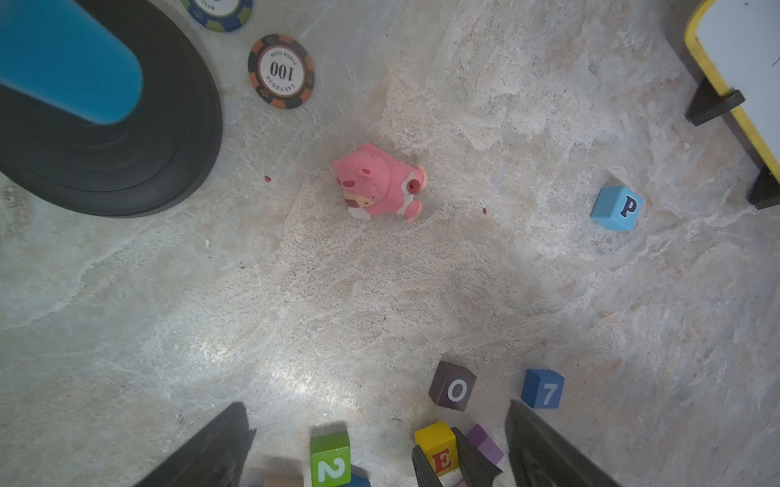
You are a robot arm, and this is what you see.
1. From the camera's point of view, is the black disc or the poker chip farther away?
The poker chip is the farther one.
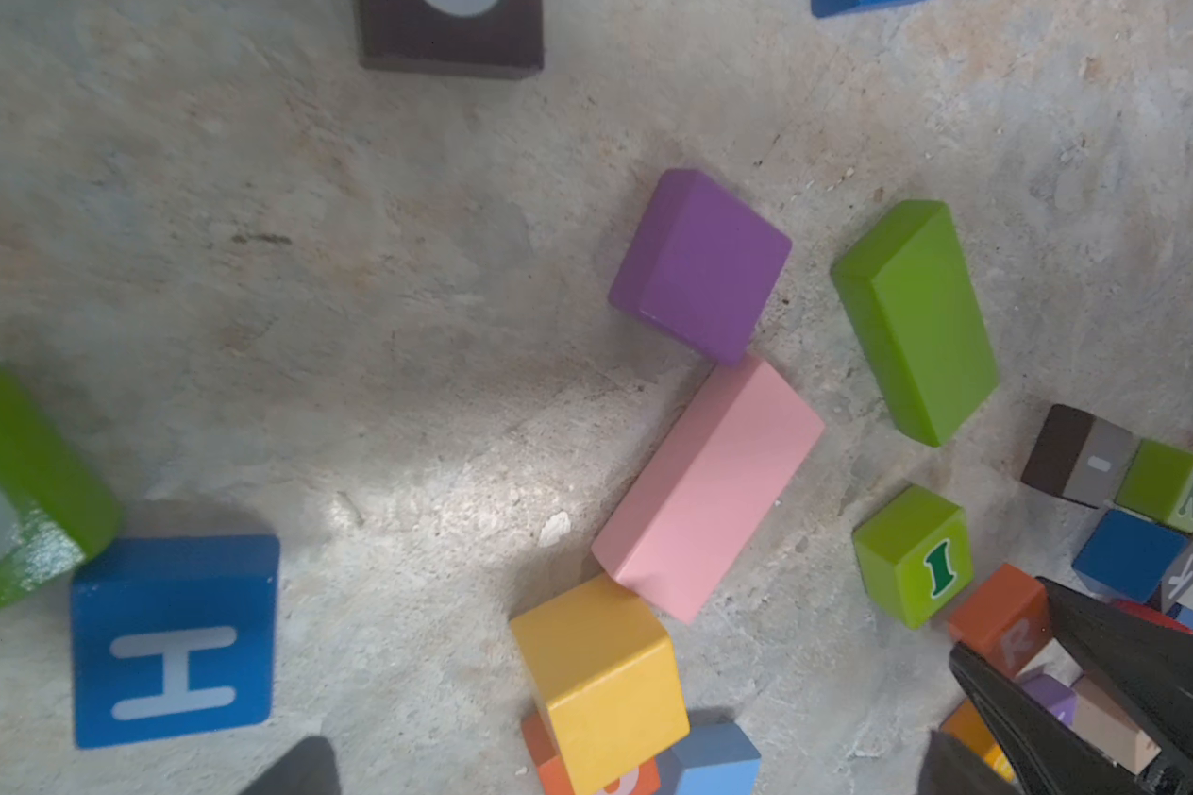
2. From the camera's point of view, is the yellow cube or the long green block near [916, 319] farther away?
The long green block is the farther one.
